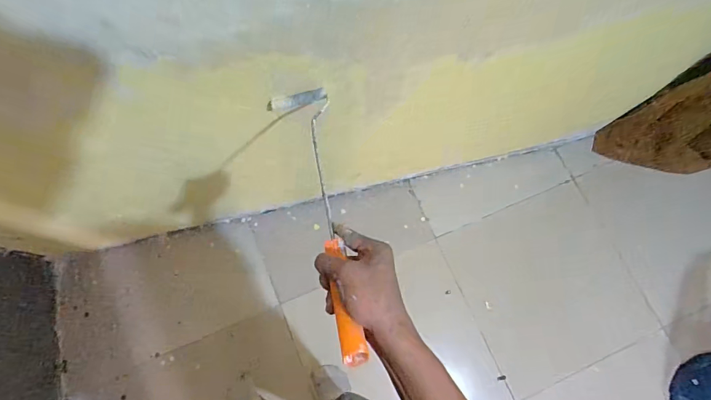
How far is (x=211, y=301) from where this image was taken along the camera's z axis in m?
1.41

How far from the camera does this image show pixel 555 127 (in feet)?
4.94

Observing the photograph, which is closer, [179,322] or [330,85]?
[330,85]

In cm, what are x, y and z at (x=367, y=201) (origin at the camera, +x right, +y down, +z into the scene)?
(4.4, 0.6, 149.6)

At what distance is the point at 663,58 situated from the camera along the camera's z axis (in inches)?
46.90

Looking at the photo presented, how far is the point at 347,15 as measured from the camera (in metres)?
0.65

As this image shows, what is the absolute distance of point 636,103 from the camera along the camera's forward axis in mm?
1294

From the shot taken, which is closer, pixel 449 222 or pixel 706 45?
pixel 706 45

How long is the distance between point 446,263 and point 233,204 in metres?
0.79

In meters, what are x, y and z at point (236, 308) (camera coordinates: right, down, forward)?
(-0.417, 0.379, 1.414)

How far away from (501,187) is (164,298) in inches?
50.12

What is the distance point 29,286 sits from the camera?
4.153 ft

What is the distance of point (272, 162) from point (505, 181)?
866 millimetres

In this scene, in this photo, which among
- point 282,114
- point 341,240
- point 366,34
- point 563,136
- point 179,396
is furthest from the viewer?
point 563,136

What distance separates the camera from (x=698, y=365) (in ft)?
4.32

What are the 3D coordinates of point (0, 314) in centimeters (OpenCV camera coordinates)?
(-103.9, 33.4, 118.1)

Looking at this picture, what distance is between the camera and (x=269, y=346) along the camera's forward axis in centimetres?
139.4

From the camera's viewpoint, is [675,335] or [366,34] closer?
[366,34]

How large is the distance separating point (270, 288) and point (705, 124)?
5.118 feet

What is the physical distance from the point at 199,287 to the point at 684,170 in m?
1.79

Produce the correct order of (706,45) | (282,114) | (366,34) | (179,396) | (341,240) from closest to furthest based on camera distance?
(341,240) < (366,34) < (282,114) < (706,45) < (179,396)

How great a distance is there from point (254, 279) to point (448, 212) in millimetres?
743

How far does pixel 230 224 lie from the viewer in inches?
57.21
